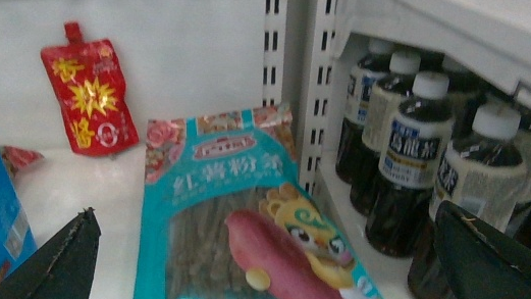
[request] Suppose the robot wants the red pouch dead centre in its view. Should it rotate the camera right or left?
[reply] Left.
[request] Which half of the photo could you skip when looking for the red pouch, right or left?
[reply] Right.
